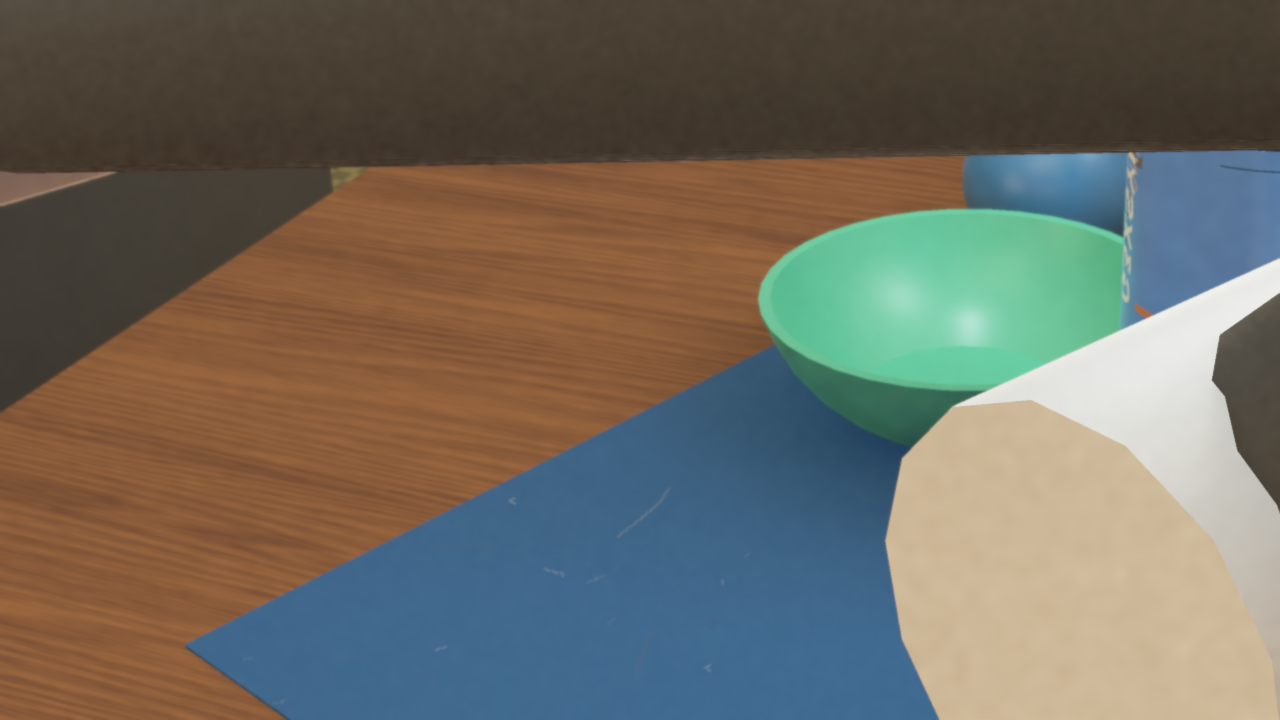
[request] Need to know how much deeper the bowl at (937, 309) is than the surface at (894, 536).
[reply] 0.317 m
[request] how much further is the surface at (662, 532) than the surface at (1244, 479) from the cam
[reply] 0.284 m
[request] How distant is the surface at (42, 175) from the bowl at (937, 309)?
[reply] 0.286 m
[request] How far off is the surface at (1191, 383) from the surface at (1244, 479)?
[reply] 0.015 m
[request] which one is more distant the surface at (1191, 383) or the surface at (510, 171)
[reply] The surface at (510, 171)
